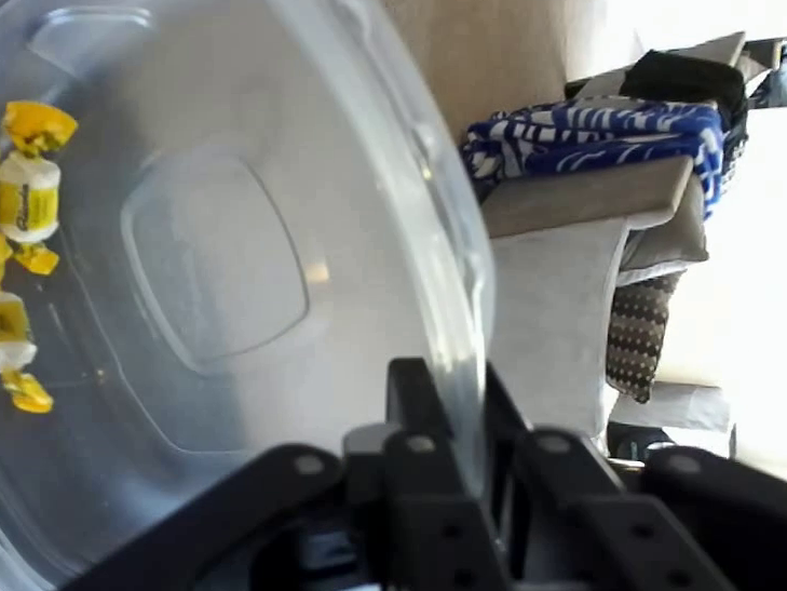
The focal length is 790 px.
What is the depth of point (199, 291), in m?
0.23
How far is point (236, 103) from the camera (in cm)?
20.6
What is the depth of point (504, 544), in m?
0.14
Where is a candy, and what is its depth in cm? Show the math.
Pixel: (37, 124)
Endpoints: (21, 262), (43, 104)
Apparent size = √((43 − 21)² + (262 − 104)²) = 160 px
True size ≈ 4.4 cm
Depth = focal length × true size ÷ apparent size = 790 × 4.4 ÷ 160 = 21.7 cm
